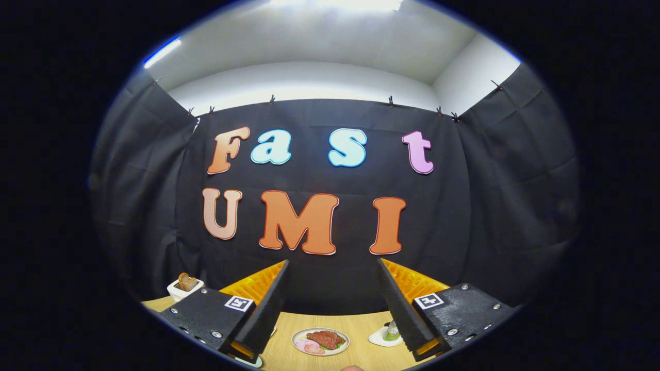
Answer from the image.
The depth of point (292, 83) is 141 cm.
The vector from point (213, 273) to point (204, 271) has a length of 11 cm.
The distance between the lens and point (213, 273) is 67 cm.
The depth of point (204, 271) is 69 cm.
